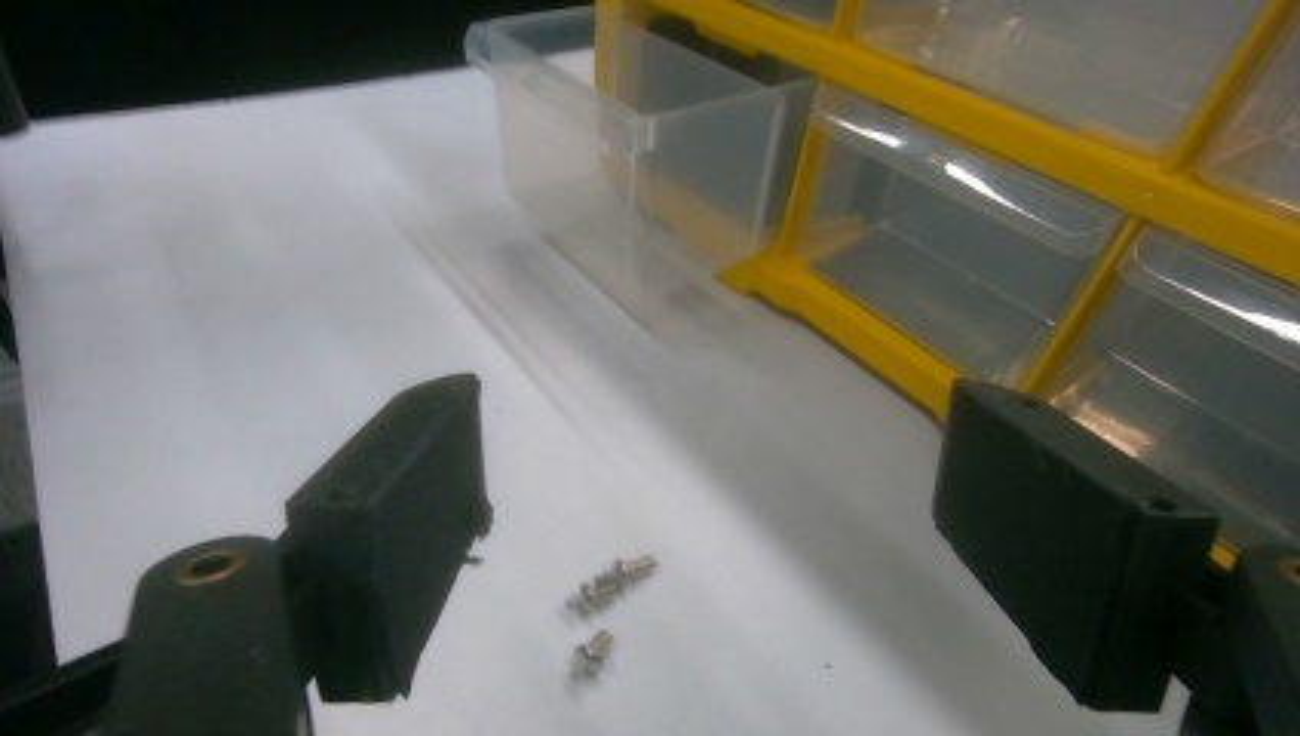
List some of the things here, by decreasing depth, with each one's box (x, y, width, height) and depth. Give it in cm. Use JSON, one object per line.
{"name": "clear plastic drawer", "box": [800, 89, 322, 294], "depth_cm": 23.7}
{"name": "clear plastic drawer", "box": [466, 9, 319, 313], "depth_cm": 22.4}
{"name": "small silver screw", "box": [607, 555, 49, 28], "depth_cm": 20.8}
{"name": "small silver screw", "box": [567, 580, 55, 33], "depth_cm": 19.9}
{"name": "clear plastic drawer", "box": [1049, 230, 251, 316], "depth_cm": 19.3}
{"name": "yellow drawer cabinet", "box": [598, 0, 702, 567], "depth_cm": 19.3}
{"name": "small silver screw", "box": [570, 629, 43, 52], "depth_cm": 18.6}
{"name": "clear plastic drawer", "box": [858, 0, 405, 150], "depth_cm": 18.4}

